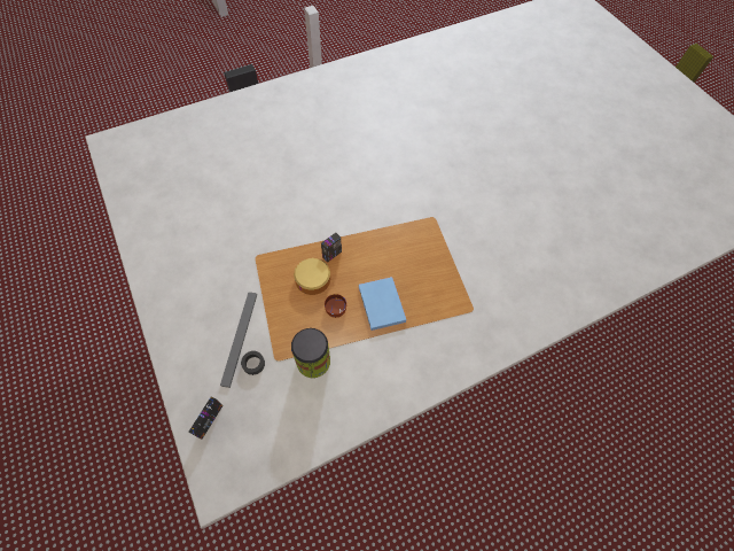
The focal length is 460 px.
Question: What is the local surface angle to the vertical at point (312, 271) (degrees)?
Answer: 90°

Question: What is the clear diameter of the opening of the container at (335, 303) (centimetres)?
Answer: 4.9 cm

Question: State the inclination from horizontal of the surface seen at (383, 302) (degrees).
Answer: 0°

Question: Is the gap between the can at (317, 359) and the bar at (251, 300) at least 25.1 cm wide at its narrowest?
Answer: Nope

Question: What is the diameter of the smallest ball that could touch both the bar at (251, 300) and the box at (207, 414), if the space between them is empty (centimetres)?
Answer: 3.5 cm

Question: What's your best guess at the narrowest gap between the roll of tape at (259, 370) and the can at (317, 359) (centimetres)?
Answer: 6.9 cm

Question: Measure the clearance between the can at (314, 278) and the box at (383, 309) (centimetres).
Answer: 6.8 cm

